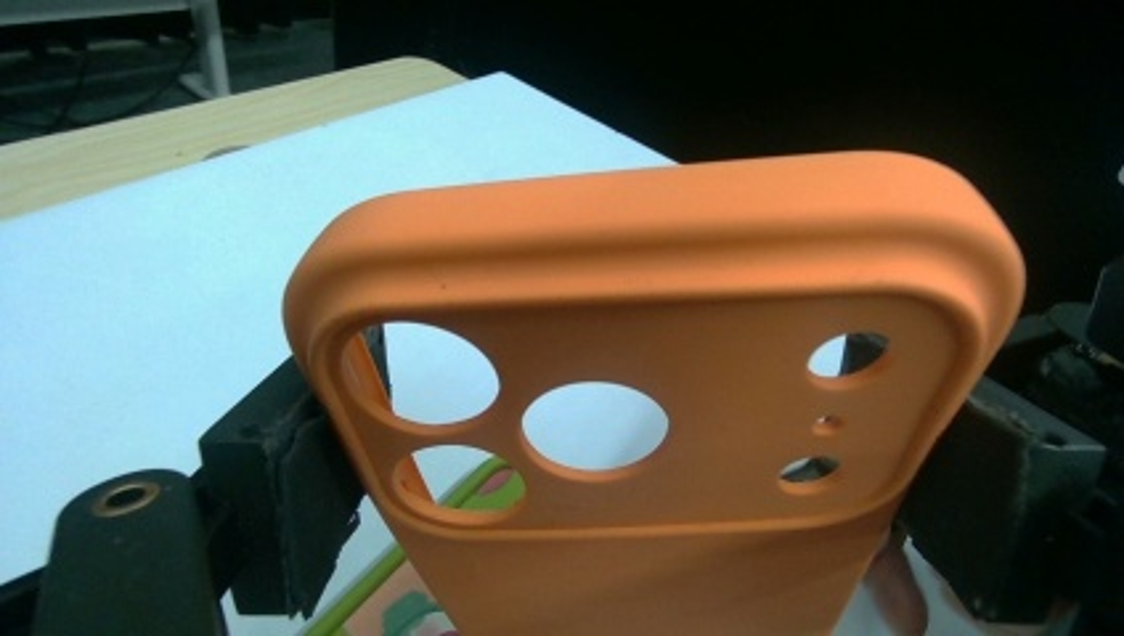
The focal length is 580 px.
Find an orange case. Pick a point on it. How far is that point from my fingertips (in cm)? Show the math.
Where the fingertips would meet: at (611, 356), depth ~ 11.4 cm
Orange case: at (666, 282), depth ~ 5.3 cm
Forward = object depth - fingertip depth = 5.3 - 11.4 = -6.1 cm
Right of the fingertips ~ 0.0 cm
Down from the fingertips ~ -1.1 cm
Straight-line distance = sqrt(forward**2 + right**2 + down**2) = sqrt((-6.1)**2 + 0.0**2 + (-1.1)**2) = 6.2 cm
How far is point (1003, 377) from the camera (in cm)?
13.9
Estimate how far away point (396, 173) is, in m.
0.36
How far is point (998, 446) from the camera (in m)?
0.06
